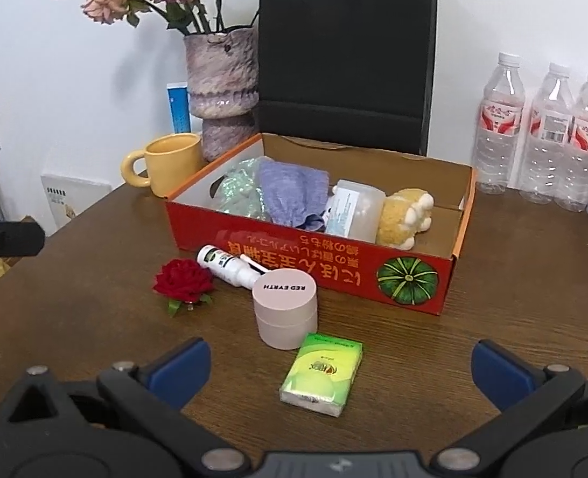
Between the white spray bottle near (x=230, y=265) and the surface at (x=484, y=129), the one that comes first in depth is the white spray bottle near (x=230, y=265).
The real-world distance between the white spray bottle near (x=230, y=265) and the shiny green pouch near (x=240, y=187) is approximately 13.4 centimetres.
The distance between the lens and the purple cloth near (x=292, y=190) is 49.7 centimetres.
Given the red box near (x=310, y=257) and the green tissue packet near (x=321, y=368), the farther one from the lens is the red box.
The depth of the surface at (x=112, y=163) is 102.7 centimetres.
